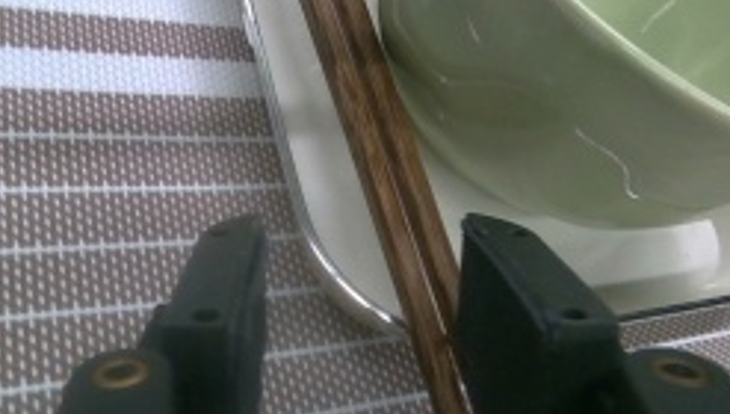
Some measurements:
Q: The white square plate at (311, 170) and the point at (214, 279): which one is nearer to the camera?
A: the point at (214, 279)
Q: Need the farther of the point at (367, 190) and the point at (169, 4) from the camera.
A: the point at (169, 4)
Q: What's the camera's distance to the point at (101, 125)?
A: 5.2in
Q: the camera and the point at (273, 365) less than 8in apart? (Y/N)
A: Y
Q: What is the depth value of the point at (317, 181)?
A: 5.8in
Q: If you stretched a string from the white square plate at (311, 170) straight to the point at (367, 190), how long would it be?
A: 1.2in
